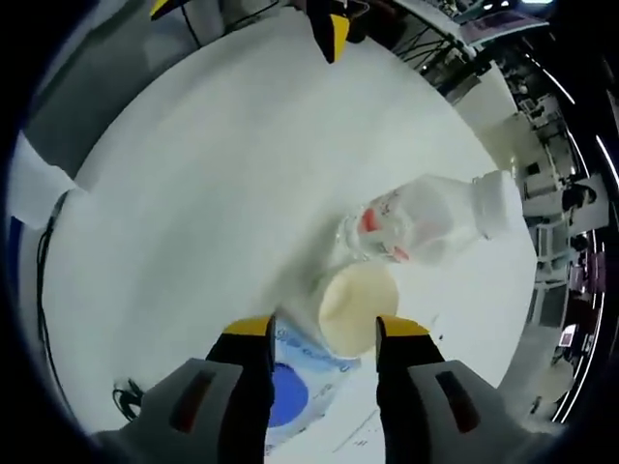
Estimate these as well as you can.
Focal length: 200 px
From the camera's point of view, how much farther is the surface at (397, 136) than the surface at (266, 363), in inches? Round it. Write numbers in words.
eight inches
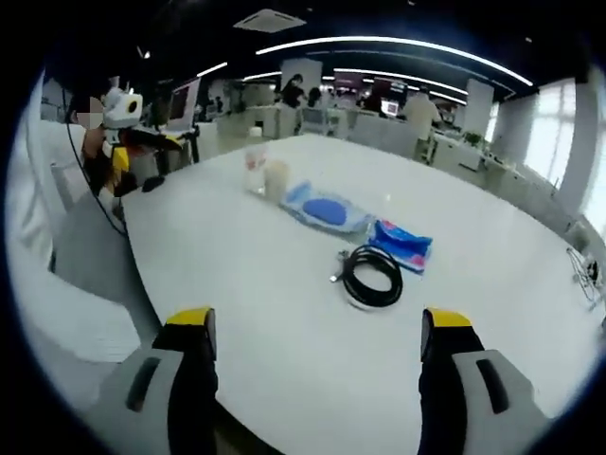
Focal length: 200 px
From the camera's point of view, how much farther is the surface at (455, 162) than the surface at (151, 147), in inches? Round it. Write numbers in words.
eighty-three inches
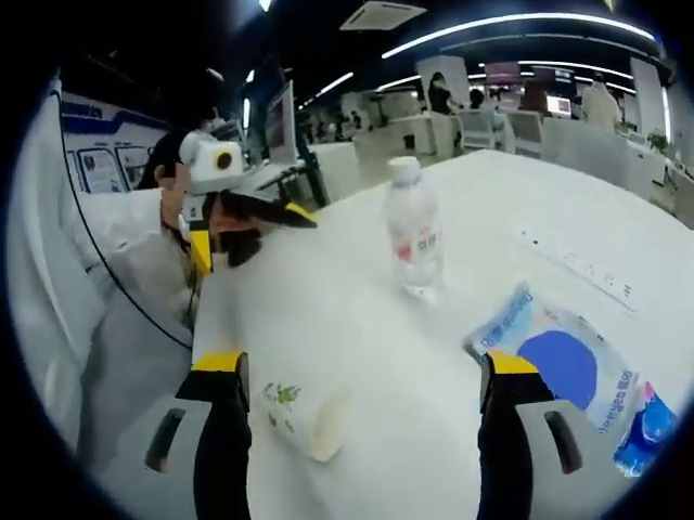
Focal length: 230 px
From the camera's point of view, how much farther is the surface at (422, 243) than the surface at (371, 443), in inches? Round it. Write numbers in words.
three inches
